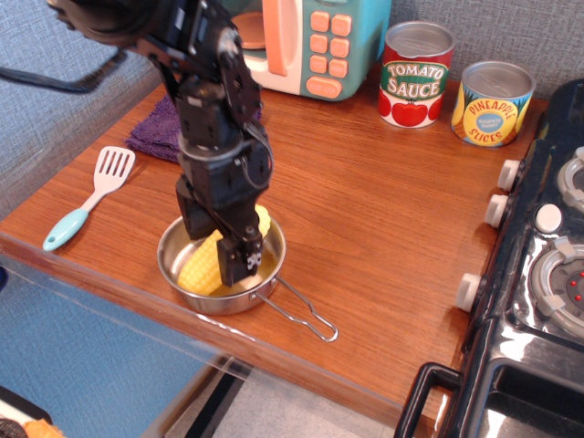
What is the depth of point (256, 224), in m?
0.355
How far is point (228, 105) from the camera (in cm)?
32.1
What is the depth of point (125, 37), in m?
0.221
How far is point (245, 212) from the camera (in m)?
0.362
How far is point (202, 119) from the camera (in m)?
0.321
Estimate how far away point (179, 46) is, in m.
0.263
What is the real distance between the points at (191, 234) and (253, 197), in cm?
8.0
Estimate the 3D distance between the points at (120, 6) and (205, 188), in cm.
15.8
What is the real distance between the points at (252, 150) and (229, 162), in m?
0.017
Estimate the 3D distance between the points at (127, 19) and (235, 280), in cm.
22.3
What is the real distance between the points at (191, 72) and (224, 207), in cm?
10.1
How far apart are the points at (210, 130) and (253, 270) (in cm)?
11.9
